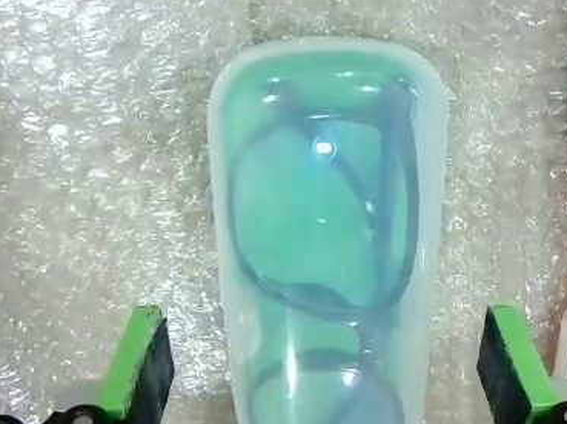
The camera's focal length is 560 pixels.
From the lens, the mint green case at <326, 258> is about 14.4 cm away.
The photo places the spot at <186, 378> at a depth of 19.2 cm.
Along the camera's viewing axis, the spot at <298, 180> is 13.8 cm out.
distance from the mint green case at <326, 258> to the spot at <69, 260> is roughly 8.7 cm
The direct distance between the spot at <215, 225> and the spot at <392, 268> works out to 5.0 cm.
